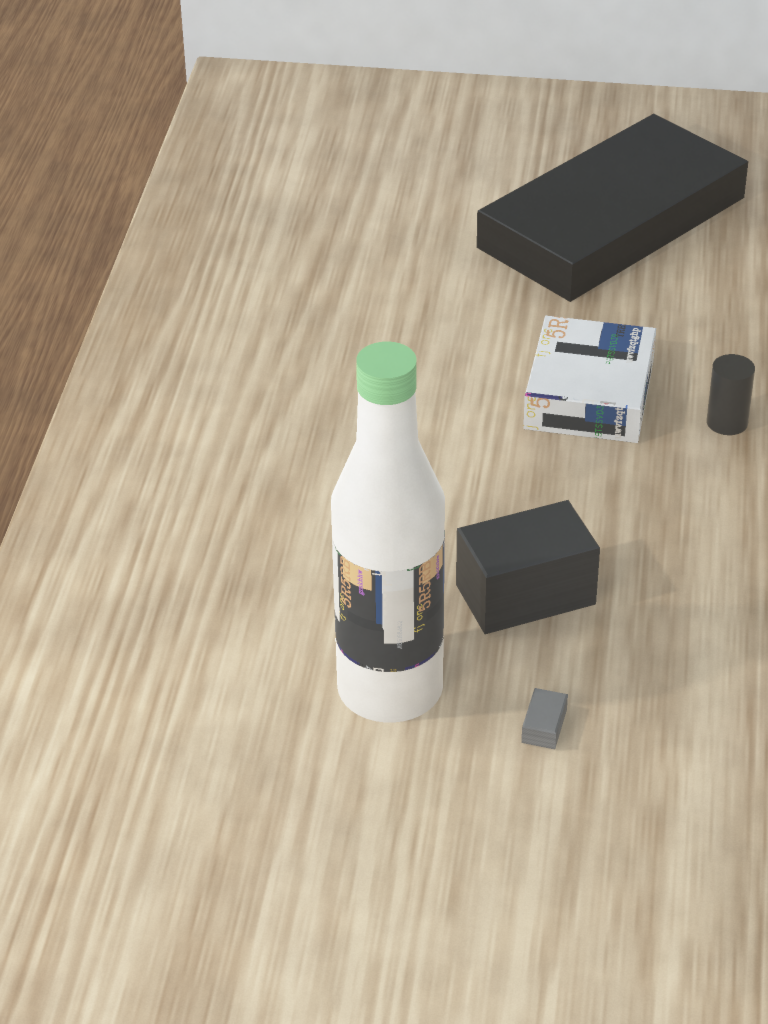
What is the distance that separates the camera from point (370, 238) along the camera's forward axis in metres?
1.585

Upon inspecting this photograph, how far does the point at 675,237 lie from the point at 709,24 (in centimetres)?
21.9

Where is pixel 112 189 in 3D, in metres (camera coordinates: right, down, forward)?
(-0.400, -0.475, 3.257)

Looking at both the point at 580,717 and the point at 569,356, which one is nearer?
the point at 580,717

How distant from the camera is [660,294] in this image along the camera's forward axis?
153.1 cm

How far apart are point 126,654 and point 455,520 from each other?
0.732 ft

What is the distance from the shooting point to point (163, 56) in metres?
3.545

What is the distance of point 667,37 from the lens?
171.1 centimetres

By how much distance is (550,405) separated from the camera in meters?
1.404

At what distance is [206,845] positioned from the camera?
3.825 feet

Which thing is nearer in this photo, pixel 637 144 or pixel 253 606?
pixel 253 606

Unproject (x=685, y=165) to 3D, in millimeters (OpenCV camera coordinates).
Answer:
(217, -250, 1593)

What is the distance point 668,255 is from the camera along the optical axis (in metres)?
1.566

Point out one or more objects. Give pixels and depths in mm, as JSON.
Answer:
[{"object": "bottle", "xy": [388, 550], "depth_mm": 1145}, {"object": "block", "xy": [544, 718], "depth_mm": 1212}]

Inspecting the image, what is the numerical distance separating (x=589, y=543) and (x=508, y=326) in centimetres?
27.8

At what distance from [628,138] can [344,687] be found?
574 mm

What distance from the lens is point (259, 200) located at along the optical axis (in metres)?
1.624

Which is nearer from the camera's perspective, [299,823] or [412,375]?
[412,375]
